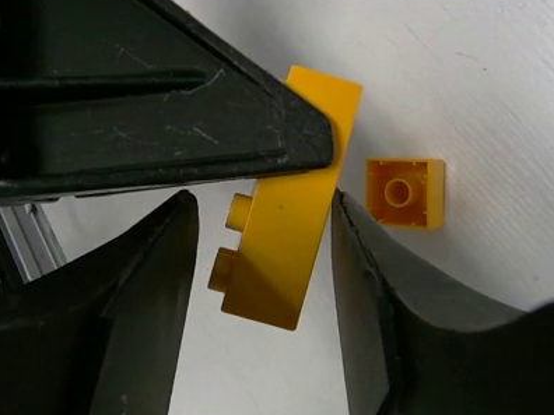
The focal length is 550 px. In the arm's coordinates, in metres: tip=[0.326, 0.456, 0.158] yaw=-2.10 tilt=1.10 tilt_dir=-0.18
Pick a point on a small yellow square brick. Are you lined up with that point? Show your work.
Small yellow square brick: pixel (406, 193)
Spot straight below the gripper: (264, 204)
Error right in the picture ≈ -0.006 m, ignoring height (the point only appears right of the landing spot because of the viewpoint)
Error up in the picture ≈ 0.005 m
Picture right, in the arm's axes = (cos(yaw), sin(yaw)) = (cos(-2.10), sin(-2.10)) = (-0.505, -0.863)
Picture up, in the arm's axes = (-sin(yaw), cos(yaw)) = (0.863, -0.505)
Move = error right × picture right + error up × picture up = -0.006 × (-0.505, -0.863) + 0.005 × (0.863, -0.505) = (0.007, 0.003) m
New position = tip + move = (0.326, 0.456) + (0.007, 0.003) = (0.333, 0.459) m
Length of the move = √(0.007² + 0.003²) = 0.008 m
Lined up (within 0.02 m)? 0.008 < 0.02, so yes
